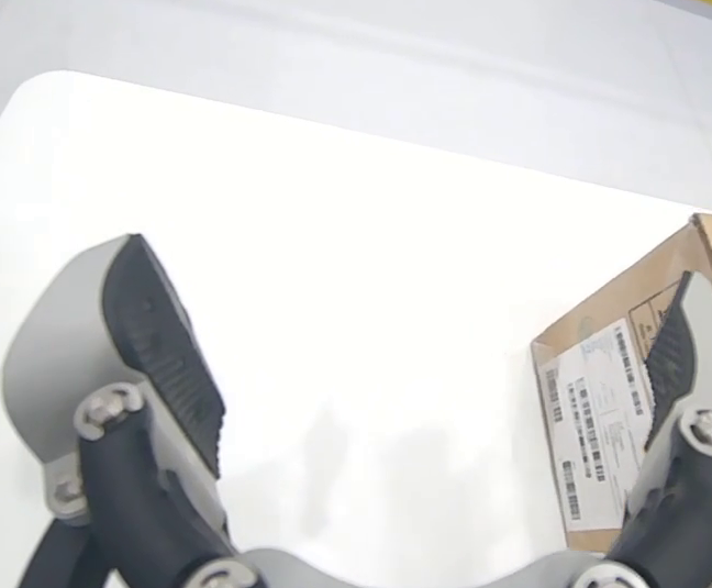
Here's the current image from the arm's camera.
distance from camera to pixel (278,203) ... 36.9 centimetres
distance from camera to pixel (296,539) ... 29.0 centimetres
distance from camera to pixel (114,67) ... 116.5 centimetres
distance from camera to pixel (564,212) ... 42.4 centimetres
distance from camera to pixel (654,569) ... 6.0 centimetres
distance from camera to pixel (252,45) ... 129.1 centimetres
